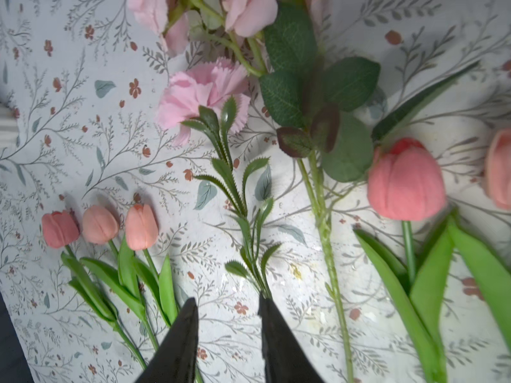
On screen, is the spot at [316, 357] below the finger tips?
yes
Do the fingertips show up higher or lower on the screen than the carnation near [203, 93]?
lower
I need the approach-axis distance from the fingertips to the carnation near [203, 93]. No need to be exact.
3 in
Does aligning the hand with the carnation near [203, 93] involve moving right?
no
